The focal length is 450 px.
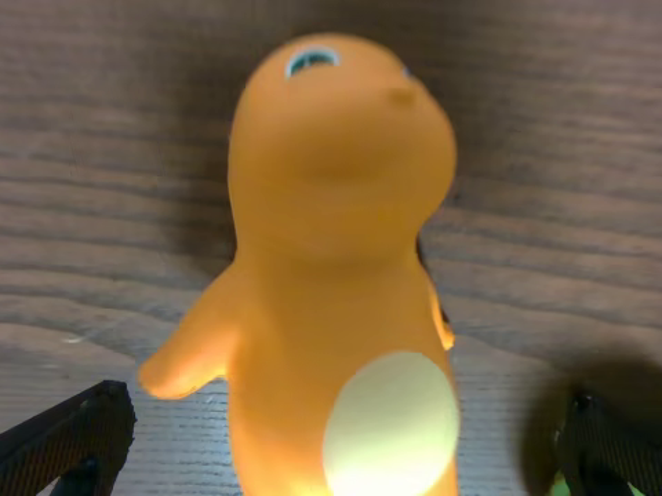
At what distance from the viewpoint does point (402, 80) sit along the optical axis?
10.6 centimetres

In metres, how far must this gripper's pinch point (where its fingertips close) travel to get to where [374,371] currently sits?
0.01

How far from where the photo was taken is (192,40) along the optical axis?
0.540 ft

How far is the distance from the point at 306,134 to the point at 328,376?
5.7 cm

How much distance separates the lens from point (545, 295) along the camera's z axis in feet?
0.57

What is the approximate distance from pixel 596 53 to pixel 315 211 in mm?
137

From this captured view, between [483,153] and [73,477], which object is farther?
[483,153]

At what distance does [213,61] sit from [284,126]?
8.0 cm

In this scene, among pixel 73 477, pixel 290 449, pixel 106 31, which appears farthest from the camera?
pixel 106 31

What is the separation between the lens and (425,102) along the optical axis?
0.359 ft

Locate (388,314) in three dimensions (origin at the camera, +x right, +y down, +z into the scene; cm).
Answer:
(1.4, 1.7, 11.2)

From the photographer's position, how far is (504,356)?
0.579 feet

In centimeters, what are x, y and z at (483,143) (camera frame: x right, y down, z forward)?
(5.8, -4.0, 17.0)

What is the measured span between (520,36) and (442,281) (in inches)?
3.84

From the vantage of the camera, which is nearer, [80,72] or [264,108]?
[264,108]

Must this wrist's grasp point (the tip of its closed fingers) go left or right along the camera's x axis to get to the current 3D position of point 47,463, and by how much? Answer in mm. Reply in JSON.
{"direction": "left", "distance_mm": 46}

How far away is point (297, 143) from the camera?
0.10m

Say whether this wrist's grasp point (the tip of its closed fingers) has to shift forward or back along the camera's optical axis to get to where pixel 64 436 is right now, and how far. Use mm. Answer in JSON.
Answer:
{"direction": "back", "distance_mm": 20}

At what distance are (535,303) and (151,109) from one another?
0.541ft

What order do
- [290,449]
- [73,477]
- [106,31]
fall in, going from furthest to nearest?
[106,31]
[290,449]
[73,477]

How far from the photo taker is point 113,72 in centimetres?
16.5

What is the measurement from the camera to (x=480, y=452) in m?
0.18

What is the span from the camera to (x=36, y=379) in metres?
0.17

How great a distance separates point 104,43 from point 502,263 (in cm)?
17.1

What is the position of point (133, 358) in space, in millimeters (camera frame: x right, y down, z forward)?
(-77, 43, 174)

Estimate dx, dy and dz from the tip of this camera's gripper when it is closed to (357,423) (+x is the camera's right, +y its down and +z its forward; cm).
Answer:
(0.6, 0.7, 0.8)
